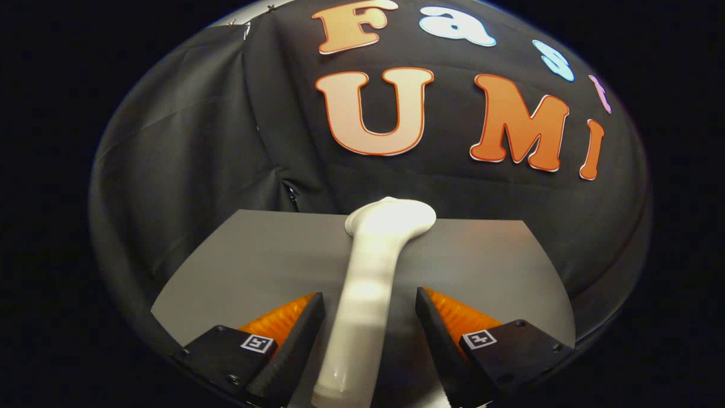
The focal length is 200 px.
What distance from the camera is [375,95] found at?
0.455 metres

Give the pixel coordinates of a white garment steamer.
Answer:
(371, 273)

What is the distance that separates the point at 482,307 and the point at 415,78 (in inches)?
22.10

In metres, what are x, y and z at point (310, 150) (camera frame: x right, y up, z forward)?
(-0.167, 0.196, 0.587)

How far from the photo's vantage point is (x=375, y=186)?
626 mm

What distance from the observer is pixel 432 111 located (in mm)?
453

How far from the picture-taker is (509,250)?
165 mm

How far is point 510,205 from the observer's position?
0.542 metres

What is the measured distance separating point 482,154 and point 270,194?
0.691m

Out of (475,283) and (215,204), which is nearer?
(475,283)

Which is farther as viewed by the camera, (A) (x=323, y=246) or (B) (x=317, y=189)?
(B) (x=317, y=189)

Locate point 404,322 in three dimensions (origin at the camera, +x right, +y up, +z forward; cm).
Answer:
(3.2, -10.4, 12.2)

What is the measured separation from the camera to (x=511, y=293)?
0.380 ft

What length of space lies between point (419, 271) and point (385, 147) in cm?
45.5

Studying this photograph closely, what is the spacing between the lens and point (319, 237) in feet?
0.732

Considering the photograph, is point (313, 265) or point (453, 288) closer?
point (453, 288)

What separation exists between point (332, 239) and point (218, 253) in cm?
16.6

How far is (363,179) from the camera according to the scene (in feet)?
2.028
